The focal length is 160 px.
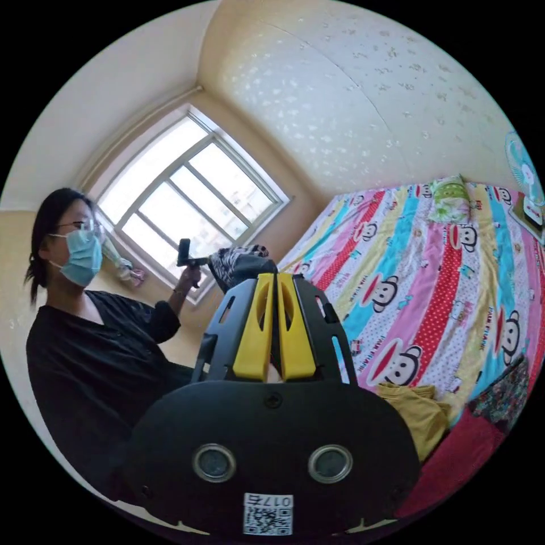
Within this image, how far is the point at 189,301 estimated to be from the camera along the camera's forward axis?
5.562ft

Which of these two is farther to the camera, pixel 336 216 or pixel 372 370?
pixel 336 216

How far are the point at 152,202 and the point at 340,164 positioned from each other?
6.564 ft

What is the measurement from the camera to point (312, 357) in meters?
0.064

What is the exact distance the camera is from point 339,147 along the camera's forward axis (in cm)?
98.7

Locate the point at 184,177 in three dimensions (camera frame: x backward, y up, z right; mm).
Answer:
(-1441, 1151, -1001)

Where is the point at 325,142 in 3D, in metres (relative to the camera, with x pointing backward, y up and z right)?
(-1.033, 1.169, 0.461)

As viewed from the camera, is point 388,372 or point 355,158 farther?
point 355,158

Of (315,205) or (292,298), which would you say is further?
(315,205)

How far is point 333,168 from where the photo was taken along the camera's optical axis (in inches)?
48.26

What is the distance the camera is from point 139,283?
1361 millimetres

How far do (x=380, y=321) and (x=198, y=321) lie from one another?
186.5 centimetres

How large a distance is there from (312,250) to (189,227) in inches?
53.58

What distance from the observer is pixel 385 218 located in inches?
32.91

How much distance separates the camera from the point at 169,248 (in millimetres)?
1576

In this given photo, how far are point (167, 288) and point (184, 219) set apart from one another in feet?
2.607

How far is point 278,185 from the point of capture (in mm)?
1613
